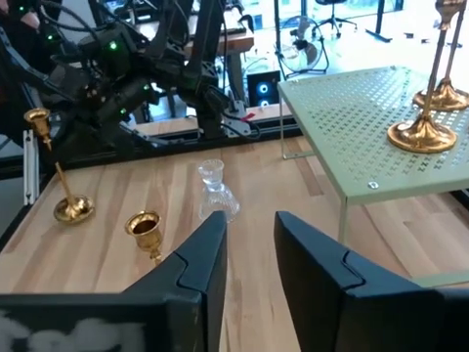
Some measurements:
1. Pulling a string tight with the tall gold candlestick at pixel (450, 99) as the anchor and the short gold candlestick at pixel (143, 224) as the far end, which way does it stretch in the image, right or left?
Left.
2. Using column numbers that increase to the right, is the column of the short gold candlestick at pixel (143, 224) the smaller number compared with the tall gold candlestick at pixel (450, 99)?
Yes.
3. Suppose a sheet of paper hides the photo's right half. Would most of the matt pale-green perforated metal stand at pixel (344, 106) be hidden?
Yes.
4. If the picture were mirrored top-to-bottom, would the tall gold candlestick at pixel (450, 99) then sit nearer the bottom edge than the short gold candlestick at pixel (143, 224)?
Yes.
5. When handing tools across in bottom-to-top image order, which of the tall gold candlestick at pixel (450, 99) or the short gold candlestick at pixel (143, 224) passes over last?
The tall gold candlestick.
